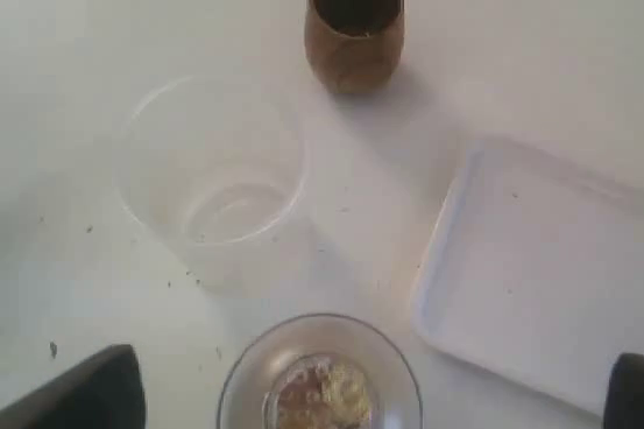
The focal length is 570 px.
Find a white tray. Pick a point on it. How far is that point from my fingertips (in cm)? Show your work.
Where the fingertips would meet: at (378, 415), depth ≈ 12.0 cm
White tray: at (560, 268), depth ≈ 42.3 cm
Ahead = object depth − fingertip depth = 42.3 − 12.0 = 30.3 cm
Right of the fingertips ≈ 13.8 cm
Down from the fingertips ≈ -2.3 cm
Total distance = √(ahead² + right² + down²) = √(30.3² + 13.8² + (-2.3)²) = 33.4 cm
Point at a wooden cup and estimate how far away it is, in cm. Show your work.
Pixel: (353, 35)
Opposite edges: (305, 47), (402, 47)
Apparent size = 402 − 305 = 97 px
True size ≈ 6.9 cm
Distance = focal length × true size ÷ apparent size = 570 × 6.9 ÷ 97 = 40.5 cm
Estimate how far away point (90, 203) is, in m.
0.41
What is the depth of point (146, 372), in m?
0.38
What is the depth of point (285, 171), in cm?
43.1
